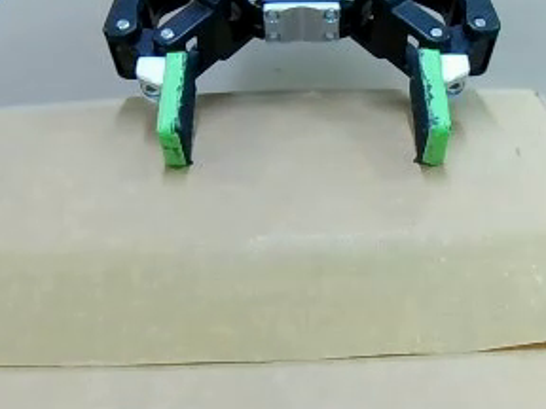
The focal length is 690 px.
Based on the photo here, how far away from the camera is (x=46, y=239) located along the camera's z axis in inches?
8.38

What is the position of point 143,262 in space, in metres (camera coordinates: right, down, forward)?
(-0.039, 0.017, 0.204)

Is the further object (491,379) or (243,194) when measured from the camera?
(243,194)

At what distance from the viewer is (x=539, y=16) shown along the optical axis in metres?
0.606

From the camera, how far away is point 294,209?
0.752ft

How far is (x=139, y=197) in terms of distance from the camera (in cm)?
23.1

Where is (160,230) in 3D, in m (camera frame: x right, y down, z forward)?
(-0.036, 0.008, 0.217)

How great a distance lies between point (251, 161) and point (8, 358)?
115mm

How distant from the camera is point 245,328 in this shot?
180 millimetres

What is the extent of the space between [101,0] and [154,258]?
534 millimetres

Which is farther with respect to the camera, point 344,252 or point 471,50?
point 471,50

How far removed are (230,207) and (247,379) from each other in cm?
7.7

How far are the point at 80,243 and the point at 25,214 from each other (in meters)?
0.028

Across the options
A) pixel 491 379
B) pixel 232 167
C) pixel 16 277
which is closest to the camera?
pixel 491 379

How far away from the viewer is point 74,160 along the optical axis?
0.248 metres

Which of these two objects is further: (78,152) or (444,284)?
(78,152)

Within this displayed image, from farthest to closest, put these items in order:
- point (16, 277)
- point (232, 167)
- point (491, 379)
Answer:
point (232, 167) > point (16, 277) > point (491, 379)

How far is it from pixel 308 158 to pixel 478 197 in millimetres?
64

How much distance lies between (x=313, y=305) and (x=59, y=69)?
0.436 metres

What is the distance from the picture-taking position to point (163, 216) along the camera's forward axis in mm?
223

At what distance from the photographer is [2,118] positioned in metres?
0.275

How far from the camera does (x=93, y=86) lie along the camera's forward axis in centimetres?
52.4

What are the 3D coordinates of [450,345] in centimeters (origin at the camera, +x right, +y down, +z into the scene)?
(4.6, 3.6, 17.2)
